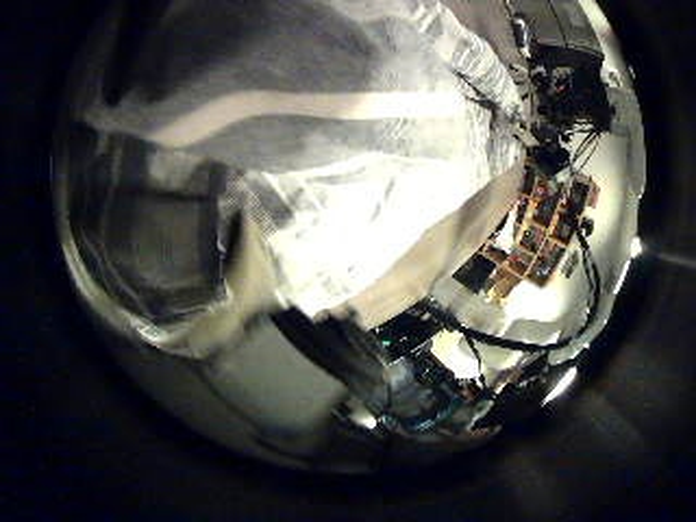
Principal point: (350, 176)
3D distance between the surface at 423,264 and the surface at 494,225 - 440mm
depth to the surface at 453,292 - 390mm
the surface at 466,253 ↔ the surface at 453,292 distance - 154mm
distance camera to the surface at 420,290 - 298mm
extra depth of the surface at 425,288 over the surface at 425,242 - 69mm
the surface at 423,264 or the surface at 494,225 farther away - the surface at 494,225
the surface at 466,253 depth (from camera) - 367mm
